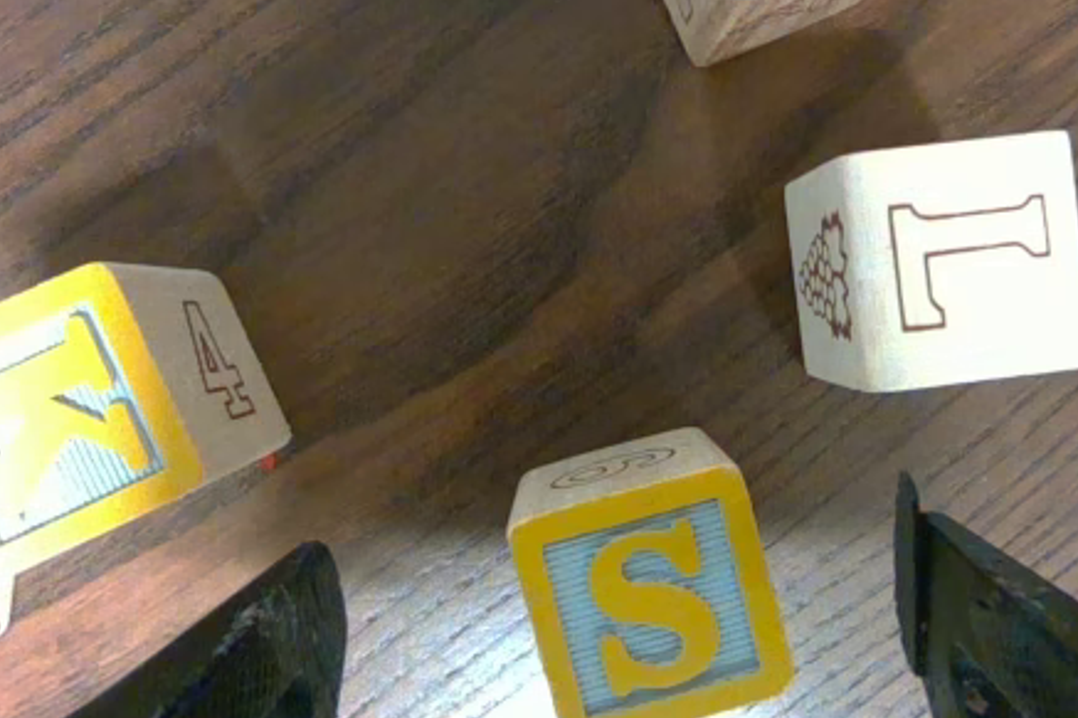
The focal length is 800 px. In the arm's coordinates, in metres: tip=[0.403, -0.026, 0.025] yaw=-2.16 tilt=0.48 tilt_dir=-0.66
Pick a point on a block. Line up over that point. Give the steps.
Block: at (630, 524)
Where the gripper would land: (601, 599)
Offset right in the image ~ 0.002 m
Offset up in the image ~ 0.009 m
Image right, in the arm's axes = (cos(yaw), sin(yaw)) = (cos(-2.16), sin(-2.16)) = (-0.556, -0.831)
Image up, in the arm's axes = (-sin(yaw), cos(yaw)) = (0.831, -0.556)
Move = offset right * image right + offset up * image up = 0.002 * (-0.556, -0.831) + 0.009 * (0.831, -0.556) = (0.006, -0.007) m
Goal = tip + move = (0.403, -0.026) + (0.006, -0.007) = (0.409, -0.033) m
Length of the move = sqrt(0.006**2 + (-0.007)**2) = 0.009 m
Lined up before moving (within 0.02 m)? 0.009 < 0.02, so yes
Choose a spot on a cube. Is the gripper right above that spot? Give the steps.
Cube: at (82, 400)
Where the gripper would land: (601, 599)
Offset right in the image ~ -0.063 m
Offset up in the image ~ 0.024 m
Image right, in the arm's axes = (cos(yaw), sin(yaw)) = (cos(-2.16), sin(-2.16)) = (-0.556, -0.831)
Image up, in the arm's axes = (-sin(yaw), cos(yaw)) = (0.831, -0.556)
Move = offset right * image right + offset up * image up = -0.063 * (-0.556, -0.831) + 0.024 * (0.831, -0.556) = (0.055, 0.039) m
Goal = tip + move = (0.403, -0.026) + (0.055, 0.039) = (0.458, 0.013) m
Length of the move = sqrt(0.055**2 + 0.039**2) = 0.067 m
Lined up (within 0.02 m)? 0.067 >= 0.02, so no
